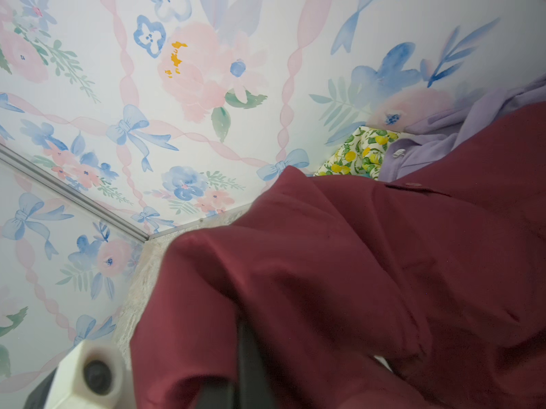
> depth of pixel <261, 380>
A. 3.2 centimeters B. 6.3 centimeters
B. 6.3 centimeters
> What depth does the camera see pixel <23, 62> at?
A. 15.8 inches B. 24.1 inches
A. 15.8 inches
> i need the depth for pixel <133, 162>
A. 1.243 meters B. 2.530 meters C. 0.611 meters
C. 0.611 meters
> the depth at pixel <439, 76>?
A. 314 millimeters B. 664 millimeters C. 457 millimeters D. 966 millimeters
C. 457 millimeters
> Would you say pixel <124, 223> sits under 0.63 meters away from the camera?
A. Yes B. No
B. No
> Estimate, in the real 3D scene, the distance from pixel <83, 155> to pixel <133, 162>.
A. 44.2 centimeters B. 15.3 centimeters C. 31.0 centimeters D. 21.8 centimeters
B. 15.3 centimeters
